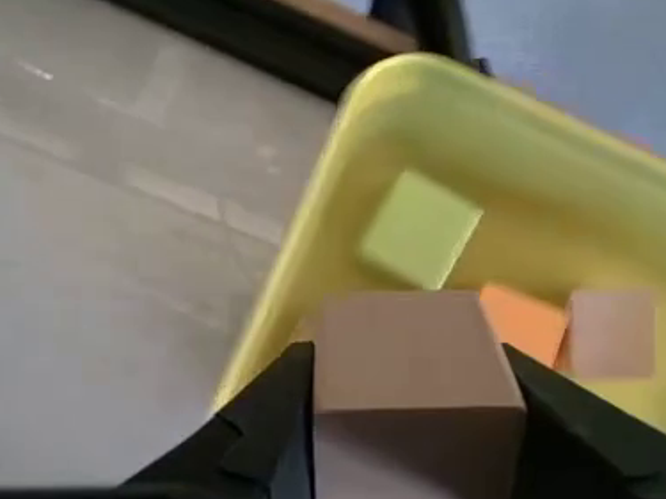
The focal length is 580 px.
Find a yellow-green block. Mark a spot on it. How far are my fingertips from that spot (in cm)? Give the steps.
Where the fingertips would meet: at (391, 379), depth ≈ 10.9 cm
Yellow-green block: at (427, 219), depth ≈ 17.5 cm
Ahead = object depth - fingertip depth = 17.5 - 10.9 = 6.6 cm
Right of the fingertips ≈ 1.7 cm
Down from the fingertips ≈ -3.7 cm
Distance = √(ahead² + right² + down²) = √(6.6² + 1.7² + (-3.7)²) = 7.8 cm
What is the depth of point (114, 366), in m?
0.204
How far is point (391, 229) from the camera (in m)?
0.175
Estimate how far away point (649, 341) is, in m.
0.186
